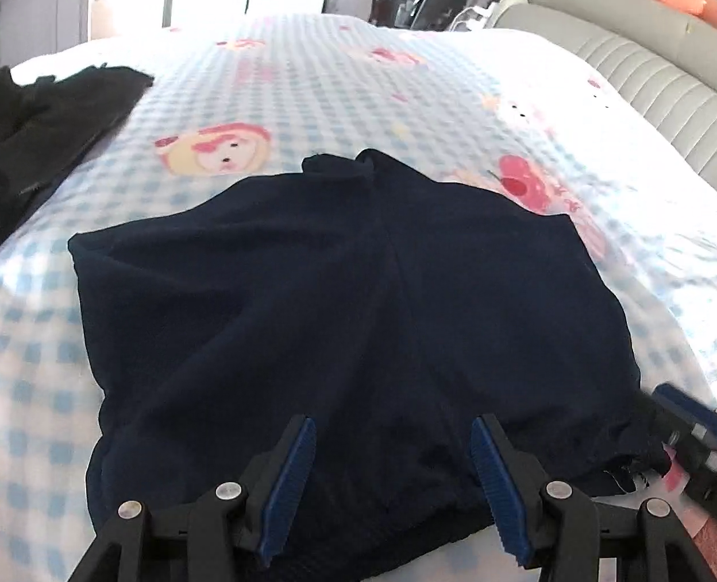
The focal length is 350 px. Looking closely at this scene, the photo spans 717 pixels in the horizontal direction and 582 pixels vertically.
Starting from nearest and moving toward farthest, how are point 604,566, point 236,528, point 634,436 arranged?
point 236,528, point 604,566, point 634,436

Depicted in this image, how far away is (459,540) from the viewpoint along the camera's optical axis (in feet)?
0.387

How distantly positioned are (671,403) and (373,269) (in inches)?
6.91

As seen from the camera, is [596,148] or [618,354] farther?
[596,148]

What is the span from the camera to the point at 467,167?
34.8 cm

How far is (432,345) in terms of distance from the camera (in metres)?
0.175

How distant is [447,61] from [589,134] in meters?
0.380

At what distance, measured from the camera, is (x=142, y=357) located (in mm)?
144

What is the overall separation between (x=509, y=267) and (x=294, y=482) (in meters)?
0.206

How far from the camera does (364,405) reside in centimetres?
14.8

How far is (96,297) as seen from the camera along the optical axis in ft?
0.494

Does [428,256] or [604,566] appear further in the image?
[428,256]

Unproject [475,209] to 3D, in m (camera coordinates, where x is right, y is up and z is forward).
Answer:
(0.096, 0.070, 0.277)

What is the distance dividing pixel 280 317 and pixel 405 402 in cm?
7.3

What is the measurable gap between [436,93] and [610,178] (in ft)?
1.049

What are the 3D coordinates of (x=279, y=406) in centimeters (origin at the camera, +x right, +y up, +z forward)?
(-3.4, -4.8, 14.2)

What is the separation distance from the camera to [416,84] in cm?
55.6

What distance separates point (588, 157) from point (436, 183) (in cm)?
36.1

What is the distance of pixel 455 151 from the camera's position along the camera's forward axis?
1.214ft

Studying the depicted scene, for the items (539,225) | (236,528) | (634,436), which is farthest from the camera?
(539,225)

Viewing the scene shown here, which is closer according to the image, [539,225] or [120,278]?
[120,278]

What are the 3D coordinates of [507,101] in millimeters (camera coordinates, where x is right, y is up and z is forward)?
(260, 357, 541)

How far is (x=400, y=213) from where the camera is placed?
23.7cm
